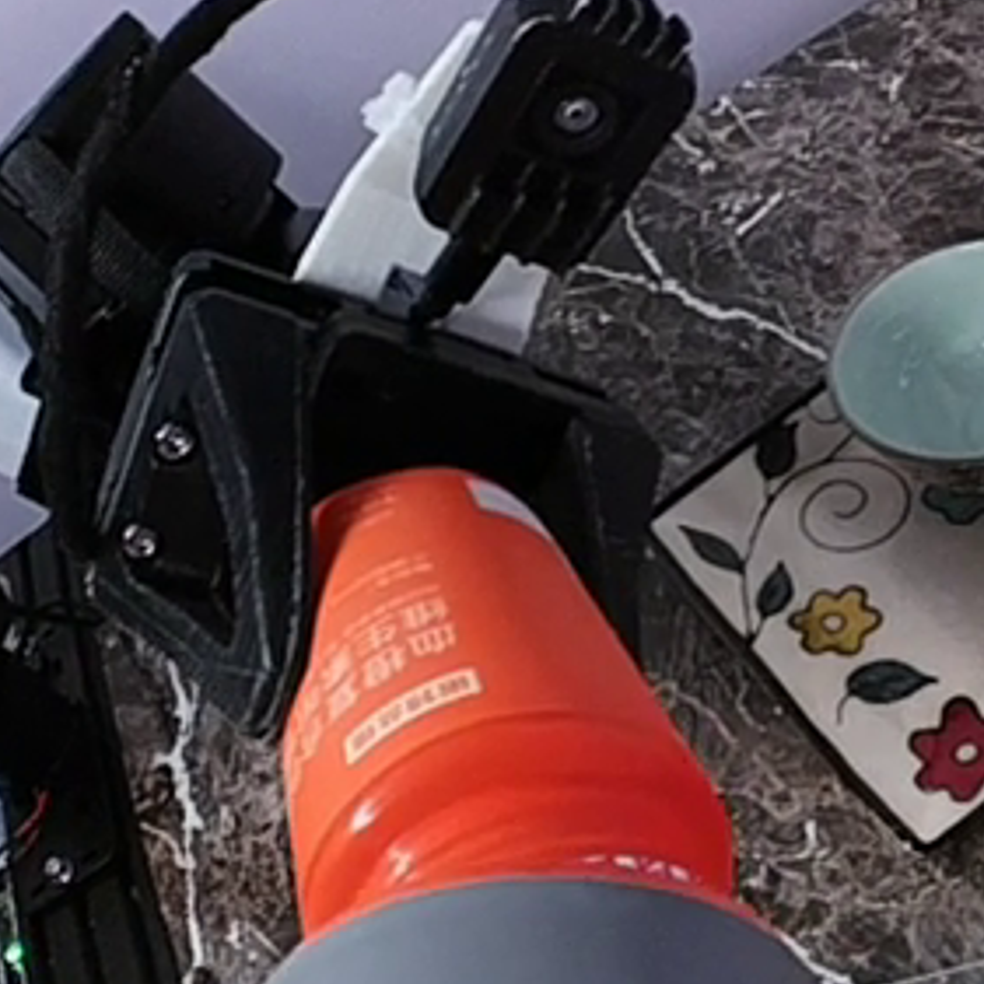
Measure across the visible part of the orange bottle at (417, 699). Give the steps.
Actual size ≈ 4.7 cm
Endpoints: (291, 708), (644, 685)
Size in pixels = sqrt((644 - 291)^2 + (708 - 685)^2) = 354 px
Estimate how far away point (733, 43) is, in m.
0.81
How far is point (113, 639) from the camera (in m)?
0.66
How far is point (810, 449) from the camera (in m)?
0.52
